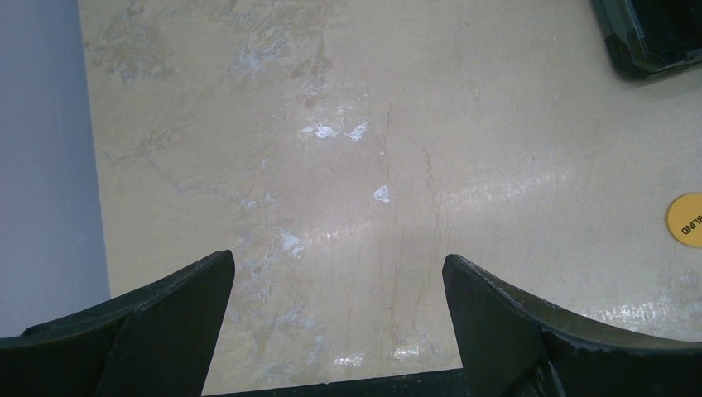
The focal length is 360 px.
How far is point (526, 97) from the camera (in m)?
0.346
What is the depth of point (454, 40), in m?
0.363
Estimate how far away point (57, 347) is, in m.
0.060
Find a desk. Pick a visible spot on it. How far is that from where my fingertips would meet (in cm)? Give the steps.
Where the fingertips would meet: pixel (337, 259), depth: about 14.8 cm
Desk: pixel (372, 165), depth: about 37.0 cm
Ahead = object depth - fingertip depth = 37.0 - 14.8 = 22.2 cm
Right of the fingertips: about 2.6 cm
Down from the fingertips: about -6.0 cm
Total distance = sqrt(ahead^2 + right^2 + down^2) = sqrt(22.2^2 + 2.6^2 + (-6.0)^2) = 23.1 cm
